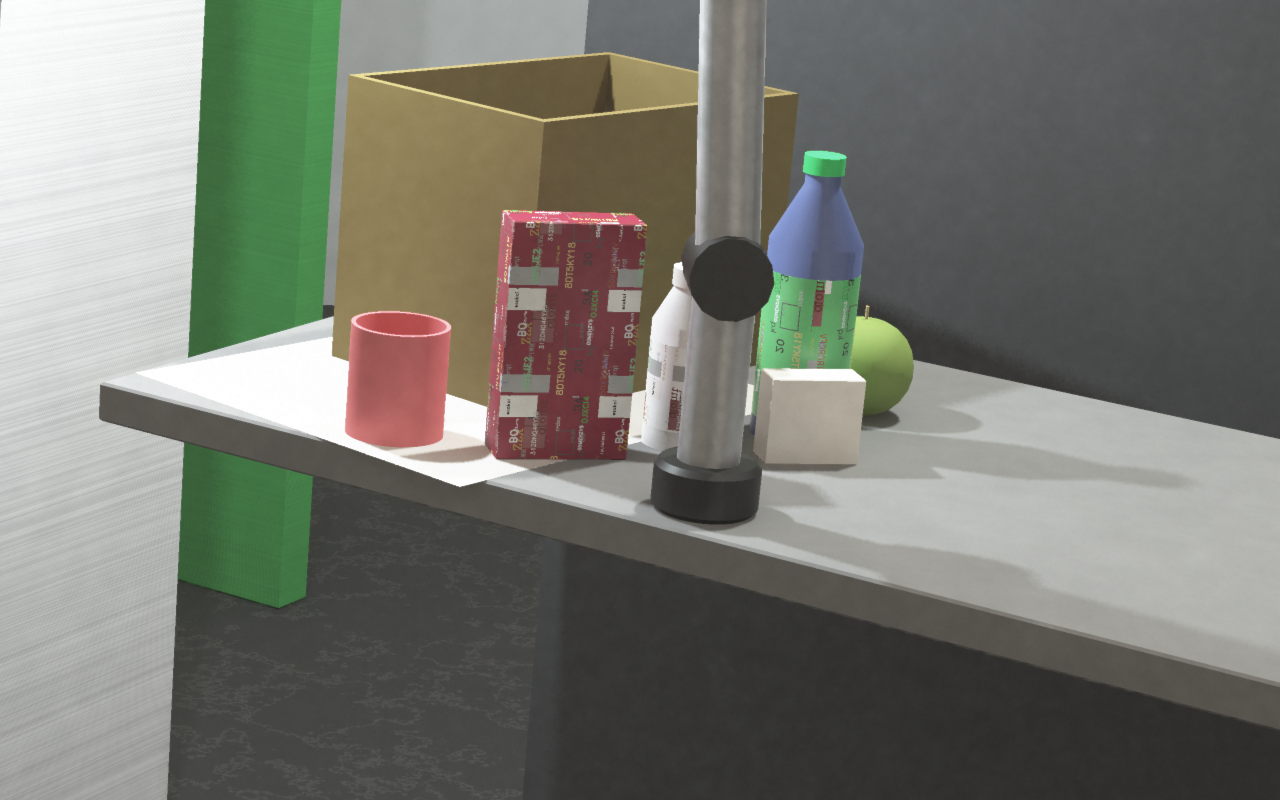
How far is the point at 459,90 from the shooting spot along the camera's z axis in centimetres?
225.7

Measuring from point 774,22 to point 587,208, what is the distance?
0.50m

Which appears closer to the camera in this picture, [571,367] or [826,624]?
[571,367]

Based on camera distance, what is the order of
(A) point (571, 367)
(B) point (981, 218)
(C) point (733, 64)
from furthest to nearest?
(B) point (981, 218), (A) point (571, 367), (C) point (733, 64)

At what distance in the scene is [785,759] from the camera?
268.6 cm

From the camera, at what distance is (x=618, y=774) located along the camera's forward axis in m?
2.78

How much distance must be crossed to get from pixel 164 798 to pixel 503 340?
3.542 ft

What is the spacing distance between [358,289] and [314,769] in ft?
3.67

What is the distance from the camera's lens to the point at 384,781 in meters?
3.18

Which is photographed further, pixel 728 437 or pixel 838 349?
pixel 838 349

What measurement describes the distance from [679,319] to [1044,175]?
0.54 m

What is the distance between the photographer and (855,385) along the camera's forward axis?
6.722ft

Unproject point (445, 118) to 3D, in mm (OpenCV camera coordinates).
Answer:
(-143, -207, 2112)

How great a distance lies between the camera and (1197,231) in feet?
7.85

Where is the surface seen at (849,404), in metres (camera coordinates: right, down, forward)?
(0.149, 0.003, 2.052)

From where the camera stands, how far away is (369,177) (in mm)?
2172

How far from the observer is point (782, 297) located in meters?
2.08

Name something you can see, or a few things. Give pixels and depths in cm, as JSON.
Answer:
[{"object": "box", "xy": [809, 416], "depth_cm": 204.6}]
